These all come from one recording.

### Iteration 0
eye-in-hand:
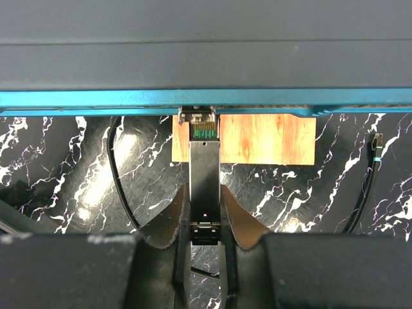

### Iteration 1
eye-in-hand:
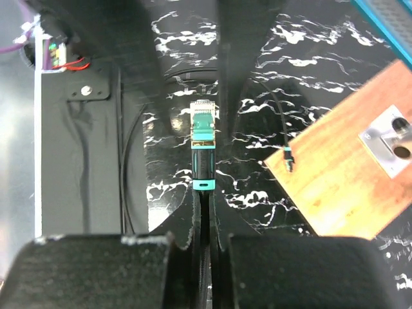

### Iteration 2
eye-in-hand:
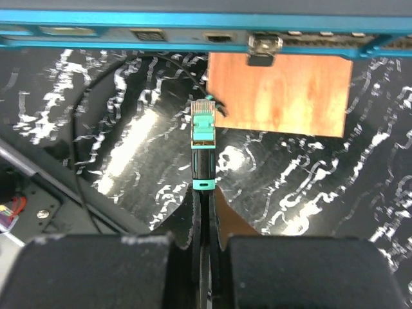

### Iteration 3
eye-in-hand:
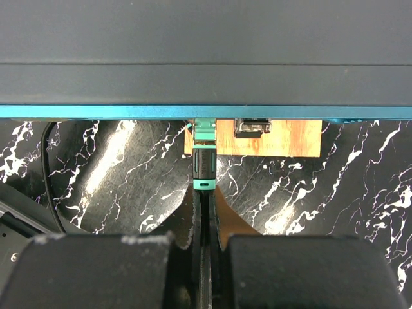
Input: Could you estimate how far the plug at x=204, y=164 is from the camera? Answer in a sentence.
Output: The distance from the camera to the plug at x=204, y=164 is 126 millimetres.
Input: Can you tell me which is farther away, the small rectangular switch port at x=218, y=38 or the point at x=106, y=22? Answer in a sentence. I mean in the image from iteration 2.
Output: Checking the small rectangular switch port at x=218, y=38 against the point at x=106, y=22, the farther from the camera turns out to be the small rectangular switch port at x=218, y=38.
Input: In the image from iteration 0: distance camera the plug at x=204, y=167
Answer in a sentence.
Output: Measured from the camera, the plug at x=204, y=167 is 117 millimetres away.
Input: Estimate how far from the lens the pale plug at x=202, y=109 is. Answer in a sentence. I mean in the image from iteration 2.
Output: From where the picture was taken, the pale plug at x=202, y=109 is about 124 millimetres away.
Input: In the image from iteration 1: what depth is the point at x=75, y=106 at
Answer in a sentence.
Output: The scene depth at the point at x=75, y=106 is 415 millimetres.
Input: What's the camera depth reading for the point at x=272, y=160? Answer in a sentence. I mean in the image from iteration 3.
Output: Relative to the camera, the point at x=272, y=160 sits at a depth of 423 millimetres.
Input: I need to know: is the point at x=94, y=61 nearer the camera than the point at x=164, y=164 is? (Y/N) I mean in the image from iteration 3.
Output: Y
